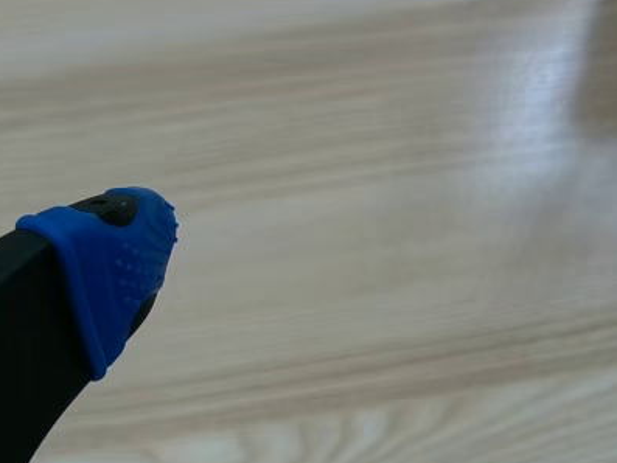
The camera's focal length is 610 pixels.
Quick check: how far is the spot at <481, 313> from the spot at <114, 34> in meters? Use a full sentence.
Answer: The spot at <481, 313> and the spot at <114, 34> sit about 0.205m from each other.
Check whether the distance from the camera to the spot at <369, 440> exceeds 0.4m. Reply YES or NO.
Answer: NO
What's the depth to the spot at <389, 215> in meters? Use a full sentence.
Answer: The spot at <389, 215> sits 0.244m from the camera.
How far is the spot at <557, 314> from where the picture was taken in meters? Use a full sentence.
Answer: By my estimate, the spot at <557, 314> is 0.224m from the camera.
Depth check: which is nearer the camera, the spot at <328, 33> or the spot at <481, 313>? Use a full sentence.
Answer: Looking at the spot at <328, 33> and the spot at <481, 313>, what sits nearer the lens is the spot at <481, 313>.
